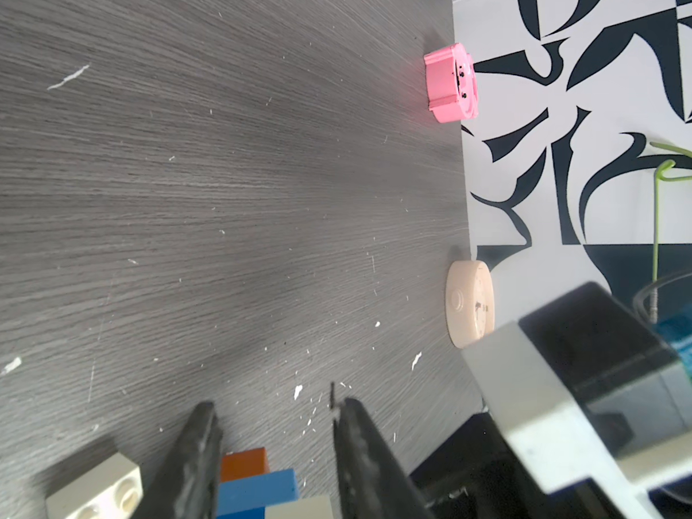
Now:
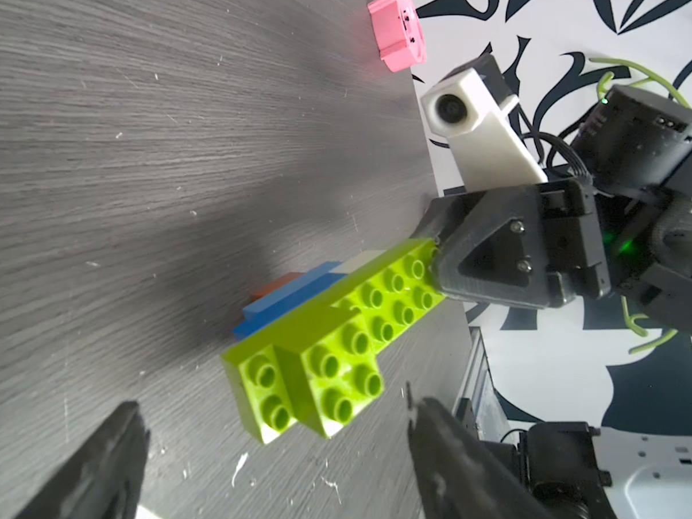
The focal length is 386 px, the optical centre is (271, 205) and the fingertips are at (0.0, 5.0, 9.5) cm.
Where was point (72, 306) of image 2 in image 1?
[111, 293]
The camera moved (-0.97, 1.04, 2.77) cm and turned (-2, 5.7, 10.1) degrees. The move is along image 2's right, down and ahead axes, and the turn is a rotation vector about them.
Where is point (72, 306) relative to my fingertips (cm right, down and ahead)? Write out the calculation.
Match in image 1: (111, 293)
Lens distortion: small, but non-square pixels can throw off triangulation
Depth by eye: about 14.8 cm
Right of the camera: about -7.7 cm
Down from the camera: about 3.7 cm
Offset = (right, down, depth) - fingertips = (-7.7, 3.7, 14.8) - (0.0, 5.0, 9.5) = (-7.7, -1.3, 5.3) cm
Between the fingers? no
